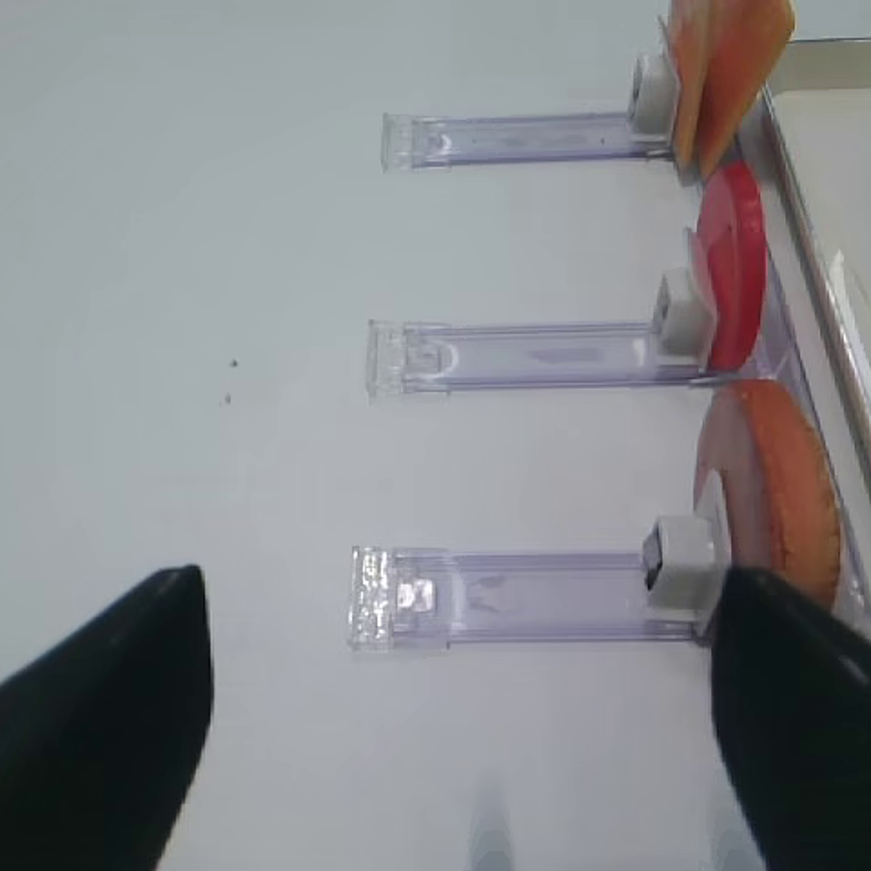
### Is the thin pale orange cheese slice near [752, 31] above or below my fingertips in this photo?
Above

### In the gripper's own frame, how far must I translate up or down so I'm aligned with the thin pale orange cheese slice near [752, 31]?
Up: 0.076 m

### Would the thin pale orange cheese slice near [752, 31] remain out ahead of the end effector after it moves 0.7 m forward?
No

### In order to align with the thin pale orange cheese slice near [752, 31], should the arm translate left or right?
right

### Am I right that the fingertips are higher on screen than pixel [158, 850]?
Yes

